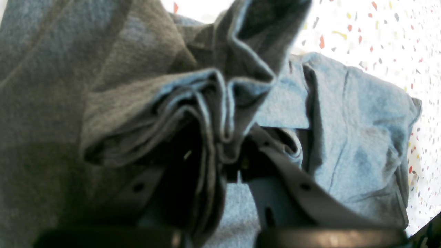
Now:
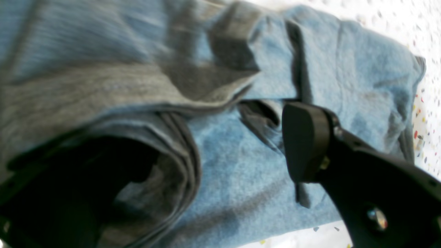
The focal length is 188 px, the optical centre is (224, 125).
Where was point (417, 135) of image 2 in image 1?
[411, 171]
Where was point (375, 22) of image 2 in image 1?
[376, 68]
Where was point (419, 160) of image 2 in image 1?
[413, 194]
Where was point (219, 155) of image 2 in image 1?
hidden
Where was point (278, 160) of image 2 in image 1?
hidden
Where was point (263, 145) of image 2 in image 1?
hidden
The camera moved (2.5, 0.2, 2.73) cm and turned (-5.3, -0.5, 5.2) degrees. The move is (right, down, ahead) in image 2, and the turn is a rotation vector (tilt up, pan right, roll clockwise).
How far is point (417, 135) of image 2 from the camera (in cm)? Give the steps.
Match in image 1: (411, 171)
Lens distortion: small
Corrected for the turn = (411, 171) rotated by (5.3, 0.5, -5.2) degrees = (414, 136)
Parallax in x = 414 - 417 = -3 px, too small to triangulate
Estimated depth ~ 32.7 cm
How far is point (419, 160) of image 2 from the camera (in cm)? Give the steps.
Match in image 1: (413, 194)
Lens distortion: too large to triangulate
Estimated depth ~ 33.3 cm
